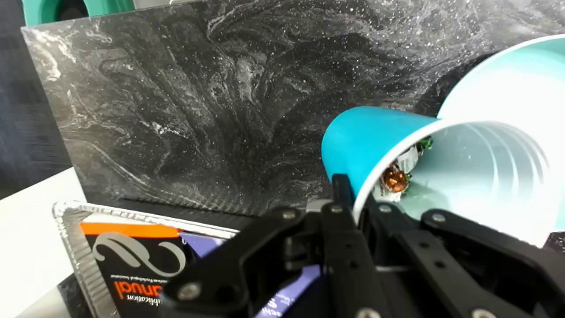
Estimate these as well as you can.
The estimated distance from the bowl seen at (x=507, y=79) to the spot at pixel (x=142, y=104) is 44.8 cm.
Measured in 3D, the distance from the spot at pixel (x=56, y=179) to the spot at pixel (x=492, y=232) is 118.7 cm.
The photo places the bowl seen at (x=507, y=79) at a depth of 28.4 cm.
The distance between the lens and the spot at pixel (x=79, y=178) is 59.5 cm.
The spot at pixel (x=56, y=179) appears at a camera distance of 100.5 cm.
Depth-wise, of the spot at pixel (x=464, y=45) and the spot at pixel (x=29, y=139), the nearer is the spot at pixel (x=464, y=45).
